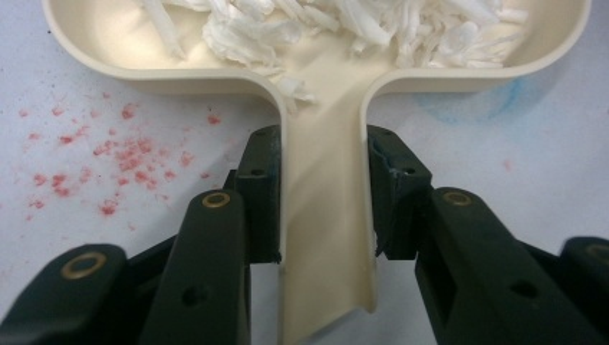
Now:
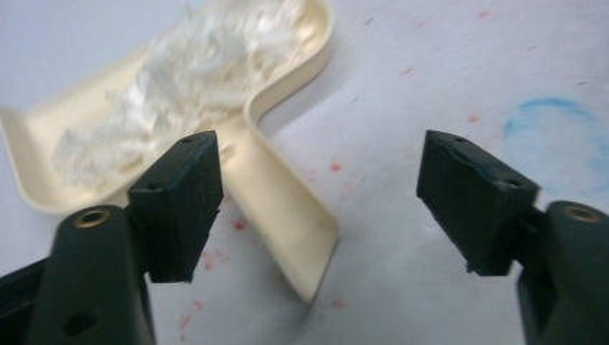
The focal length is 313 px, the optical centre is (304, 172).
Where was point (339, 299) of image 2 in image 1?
hidden
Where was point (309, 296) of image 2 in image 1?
hidden
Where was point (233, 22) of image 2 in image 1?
out of view
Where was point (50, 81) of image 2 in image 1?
out of view
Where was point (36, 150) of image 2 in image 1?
out of view
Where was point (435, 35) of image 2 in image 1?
out of view
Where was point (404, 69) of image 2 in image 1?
out of view
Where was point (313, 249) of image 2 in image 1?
hidden
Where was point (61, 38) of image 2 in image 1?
out of view
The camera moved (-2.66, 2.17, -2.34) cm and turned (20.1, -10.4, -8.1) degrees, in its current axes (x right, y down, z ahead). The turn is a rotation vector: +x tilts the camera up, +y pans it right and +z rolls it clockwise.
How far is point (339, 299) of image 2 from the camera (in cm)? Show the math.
In image 1: hidden, so can't triangulate
Depth by eye ~ 12.2 cm
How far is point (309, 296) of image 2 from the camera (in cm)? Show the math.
In image 1: hidden, so can't triangulate
Depth by eye ~ 12.3 cm
